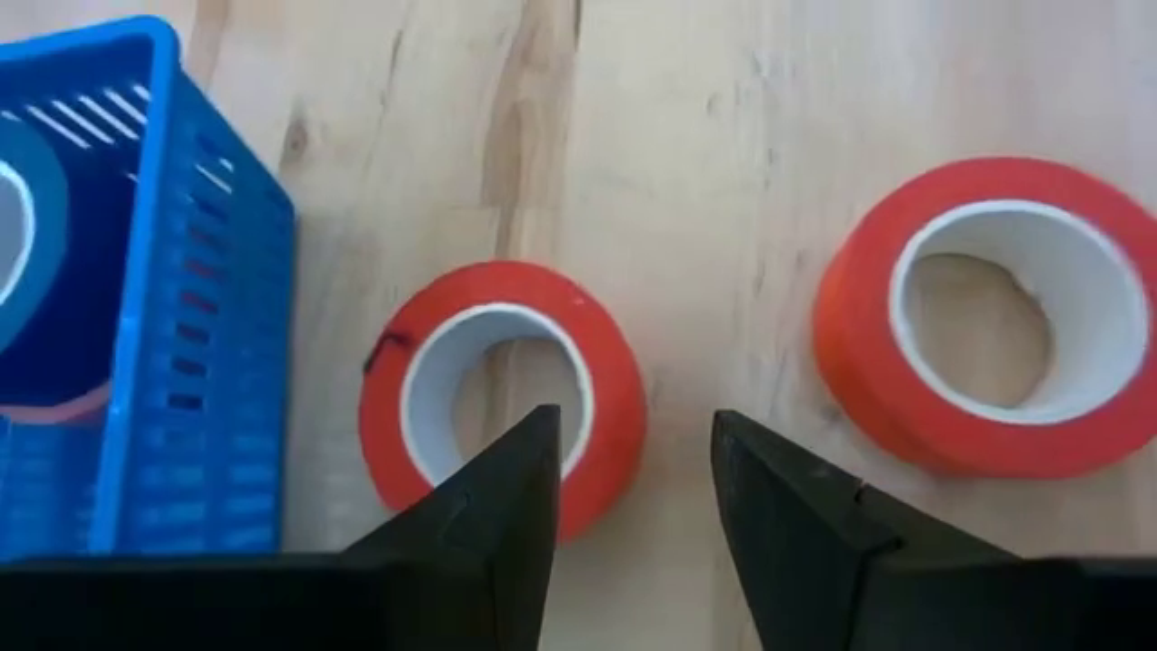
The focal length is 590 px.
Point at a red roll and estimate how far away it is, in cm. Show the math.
Position in the image: (1022, 214)
Opposite edges: (985, 160), (985, 474)
Span in the image = 474 − 160 = 314 px
Physical span ≈ 6.2 cm
Distance = focal length × physical span / span in the image = 590 × 6.2 / 314 = 11.6 cm
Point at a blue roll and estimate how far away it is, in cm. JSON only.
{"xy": [65, 192], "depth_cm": 12.4}
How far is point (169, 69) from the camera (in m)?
0.115
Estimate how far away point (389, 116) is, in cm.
17.5
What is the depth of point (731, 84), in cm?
15.7
